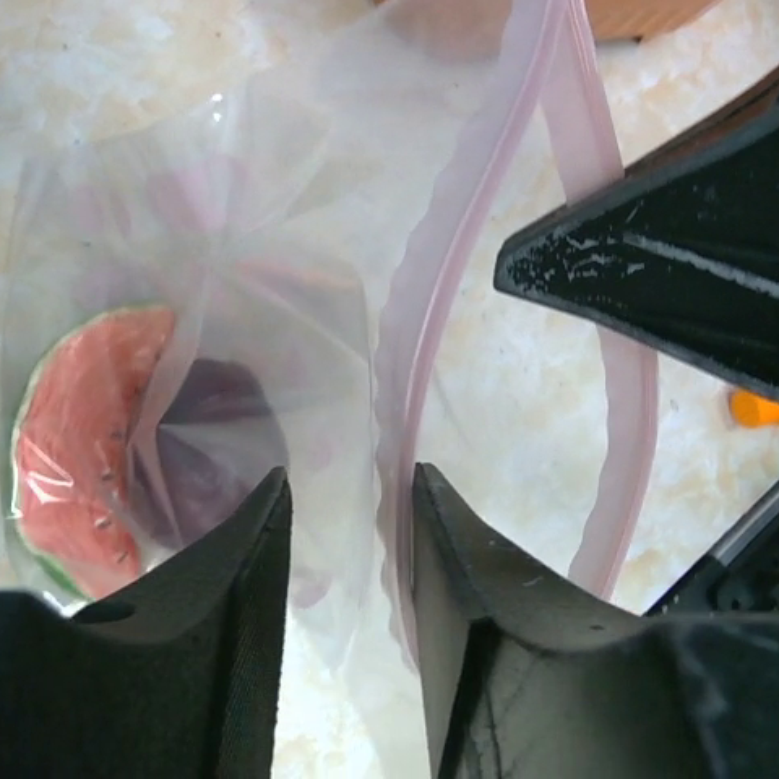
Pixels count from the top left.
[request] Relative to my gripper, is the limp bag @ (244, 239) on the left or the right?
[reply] left
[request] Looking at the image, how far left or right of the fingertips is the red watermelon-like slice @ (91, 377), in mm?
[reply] left 128mm
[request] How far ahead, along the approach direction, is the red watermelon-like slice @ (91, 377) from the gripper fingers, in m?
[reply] 0.144m
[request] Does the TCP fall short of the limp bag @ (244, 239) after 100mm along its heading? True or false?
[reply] true
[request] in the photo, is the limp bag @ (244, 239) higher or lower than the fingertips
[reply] higher
